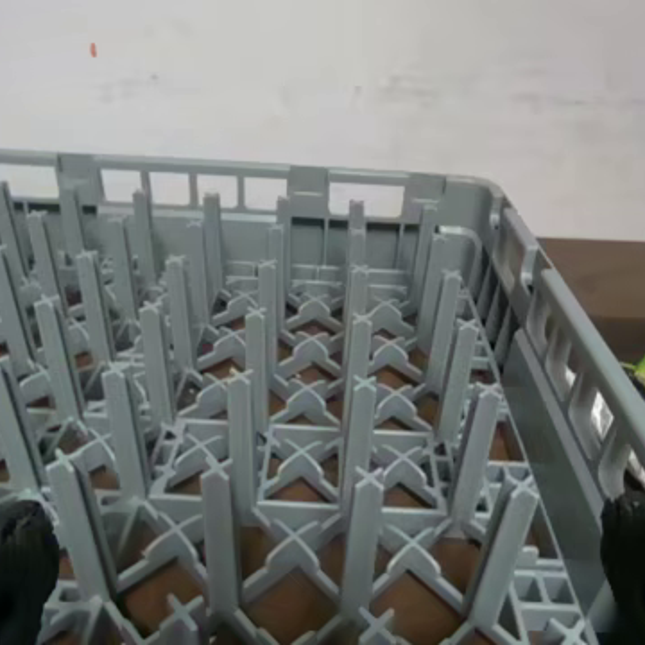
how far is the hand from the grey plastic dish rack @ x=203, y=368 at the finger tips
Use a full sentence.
Right now, the grey plastic dish rack @ x=203, y=368 is 30.4 cm from the gripper tips.

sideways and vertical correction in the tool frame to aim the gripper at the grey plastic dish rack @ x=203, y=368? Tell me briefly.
It's 7.8 cm to the left and 12.5 cm down.

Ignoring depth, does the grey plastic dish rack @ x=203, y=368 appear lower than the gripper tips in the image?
No.

